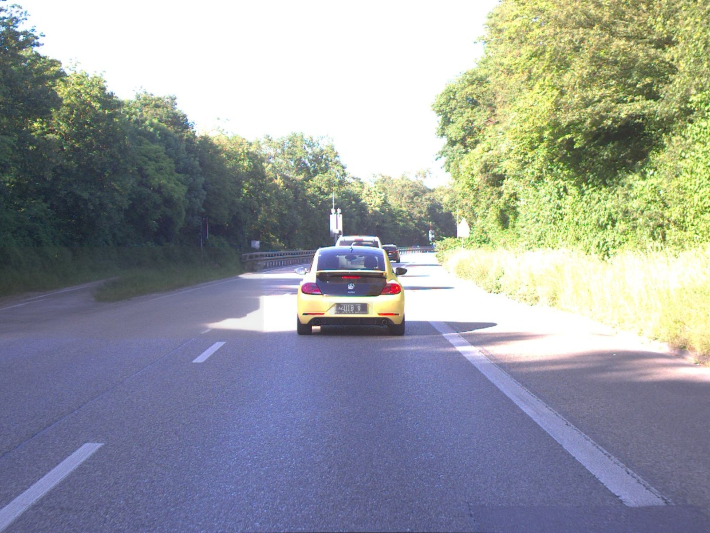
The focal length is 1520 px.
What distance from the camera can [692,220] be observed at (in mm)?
40377

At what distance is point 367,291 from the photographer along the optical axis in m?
23.5

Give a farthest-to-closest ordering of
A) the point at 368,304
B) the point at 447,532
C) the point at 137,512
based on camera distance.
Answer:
1. the point at 368,304
2. the point at 137,512
3. the point at 447,532

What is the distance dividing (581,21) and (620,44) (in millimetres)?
1786

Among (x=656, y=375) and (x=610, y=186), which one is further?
(x=610, y=186)

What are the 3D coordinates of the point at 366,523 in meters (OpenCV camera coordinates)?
(0.06, 1.39, 8.26)

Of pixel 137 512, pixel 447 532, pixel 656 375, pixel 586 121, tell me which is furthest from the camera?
pixel 586 121

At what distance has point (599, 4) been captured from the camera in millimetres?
37615

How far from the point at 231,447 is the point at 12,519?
125 inches

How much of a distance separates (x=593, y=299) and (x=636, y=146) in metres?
15.0

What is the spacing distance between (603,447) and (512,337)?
12.8 m

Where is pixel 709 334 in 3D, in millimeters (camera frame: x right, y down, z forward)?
(4814, 919, 20647)

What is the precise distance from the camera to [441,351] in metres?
20.8

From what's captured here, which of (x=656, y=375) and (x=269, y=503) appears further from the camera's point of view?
(x=656, y=375)

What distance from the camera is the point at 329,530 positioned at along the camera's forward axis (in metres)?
8.05

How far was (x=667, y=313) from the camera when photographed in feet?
78.1

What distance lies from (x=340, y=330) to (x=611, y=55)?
1773 centimetres

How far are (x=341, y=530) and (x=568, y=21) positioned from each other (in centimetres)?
3233

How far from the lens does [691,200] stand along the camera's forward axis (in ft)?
125

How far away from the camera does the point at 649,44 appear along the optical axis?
37.9 metres

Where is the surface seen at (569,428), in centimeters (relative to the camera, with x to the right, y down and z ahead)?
(178, 133, 1261)

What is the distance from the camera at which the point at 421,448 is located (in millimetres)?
11318

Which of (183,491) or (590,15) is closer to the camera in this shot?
(183,491)
